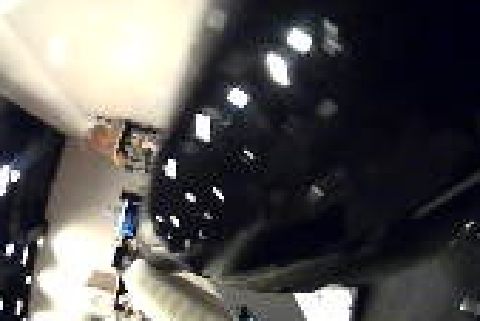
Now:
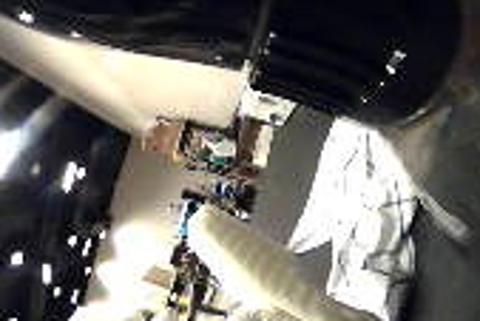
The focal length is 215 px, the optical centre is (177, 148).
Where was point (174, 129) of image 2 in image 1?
[114, 130]
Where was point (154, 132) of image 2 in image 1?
[93, 132]
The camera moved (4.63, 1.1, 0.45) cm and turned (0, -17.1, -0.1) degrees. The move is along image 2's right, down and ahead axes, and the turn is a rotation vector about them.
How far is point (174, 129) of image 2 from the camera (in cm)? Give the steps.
Same point in image 1: (114, 130)
Lens distortion: small
Without the rotation = (114, 130) rotated by (0, 17.1, 0.1) degrees = (180, 131)
Disparity in x = 180 - 174 = 6 px, too small to triangulate
Depth by eye ≈ 265.9 cm
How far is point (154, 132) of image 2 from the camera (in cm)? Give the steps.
Same point in image 1: (93, 132)
Lens distortion: small
Without the rotation = (93, 132) rotated by (0, 17.1, 0.1) degrees = (161, 133)
Disparity in x = 161 - 154 = 7 px, too small to triangulate
Depth by eye ≈ 273.6 cm
